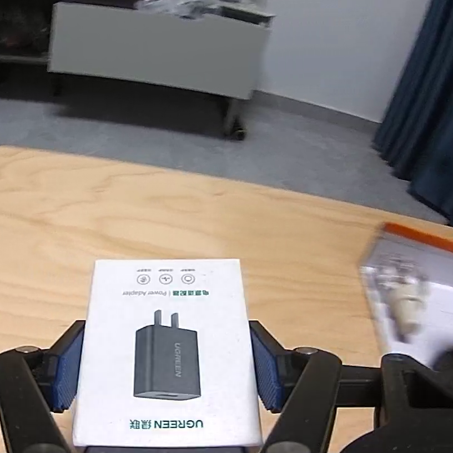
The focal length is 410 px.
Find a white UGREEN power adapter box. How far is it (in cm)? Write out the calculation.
Location: (167, 352)
Endpoints: (82, 353), (251, 353)
Apparent size = 251 − 82 = 169 px
Physical size ≈ 5.5 cm
Depth = focal length × physical size / apparent size = 410 × 5.5 / 169 = 13.3 cm
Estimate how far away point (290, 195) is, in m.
0.414
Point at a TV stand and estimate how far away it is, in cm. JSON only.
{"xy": [147, 46], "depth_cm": 106.8}
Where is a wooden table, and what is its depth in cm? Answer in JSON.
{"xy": [36, 235], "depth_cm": 30.0}
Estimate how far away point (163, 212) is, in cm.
35.2
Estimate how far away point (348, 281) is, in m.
0.329
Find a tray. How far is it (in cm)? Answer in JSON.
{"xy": [442, 246], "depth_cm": 31.9}
